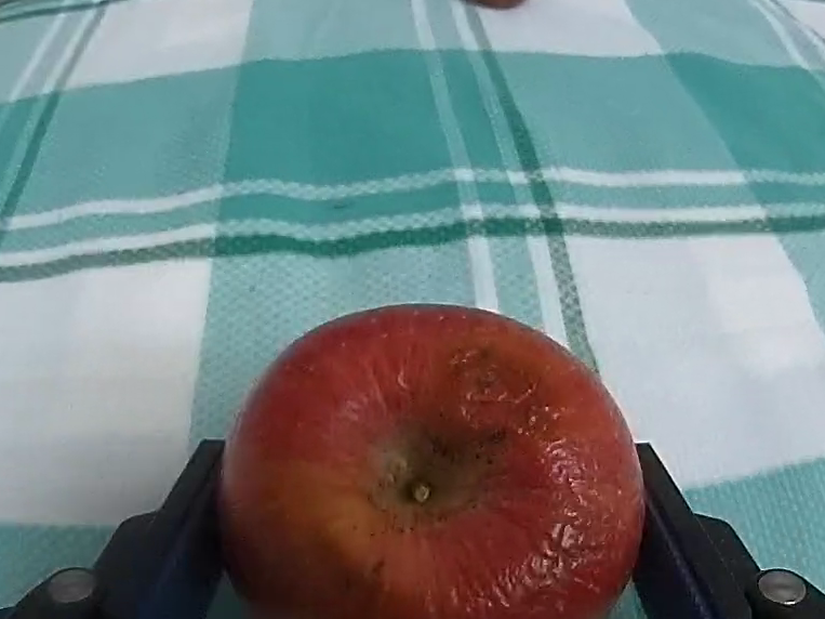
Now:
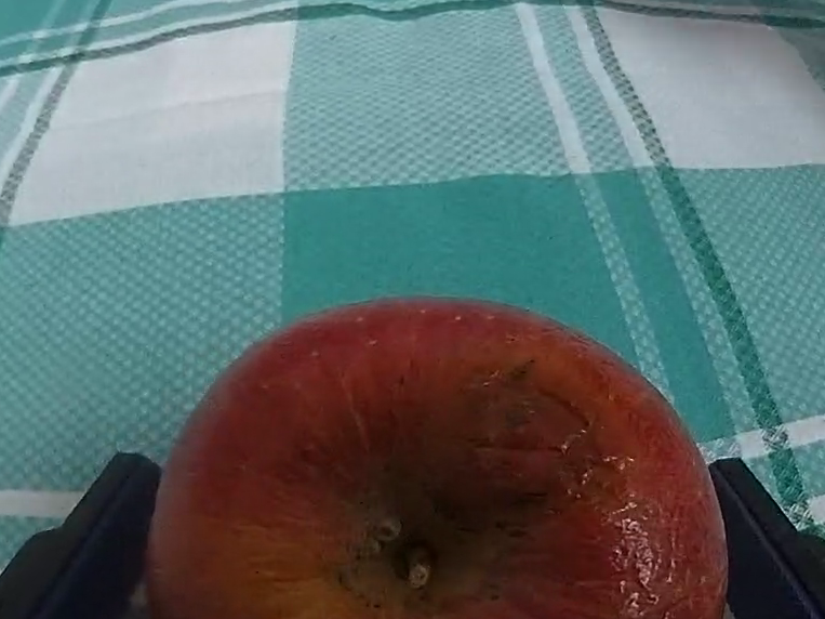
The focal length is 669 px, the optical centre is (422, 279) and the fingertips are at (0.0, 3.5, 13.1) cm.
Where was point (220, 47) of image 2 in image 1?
[128, 293]
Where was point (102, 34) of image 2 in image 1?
[10, 241]
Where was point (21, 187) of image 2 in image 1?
out of view
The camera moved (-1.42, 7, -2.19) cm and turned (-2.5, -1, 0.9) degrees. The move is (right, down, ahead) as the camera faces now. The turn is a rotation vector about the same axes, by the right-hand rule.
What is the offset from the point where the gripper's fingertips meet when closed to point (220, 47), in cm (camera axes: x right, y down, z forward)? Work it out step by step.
In image 1: (128, 293)
Lens distortion: too large to triangulate
Depth by eye ≈ 19.5 cm
Right of the camera ≈ -6.4 cm
Down from the camera ≈ -7.3 cm
Offset = (right, down, depth) − fingertips = (-6.4, -7.3, 19.5) − (0.0, 3.5, 13.1) = (-6.4, -10.8, 6.4) cm
Would the fingertips close on that exact spot? no
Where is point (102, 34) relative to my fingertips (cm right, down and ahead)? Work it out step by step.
In image 1: (10, 241)
Lens distortion: too large to triangulate
Depth by eye ≈ 20.5 cm
Right of the camera ≈ -11.3 cm
Down from the camera ≈ -8.6 cm
Offset = (right, down, depth) − fingertips = (-11.3, -8.6, 20.5) − (0.0, 3.5, 13.1) = (-11.3, -12.1, 7.4) cm
Would the fingertips close on that exact spot? no
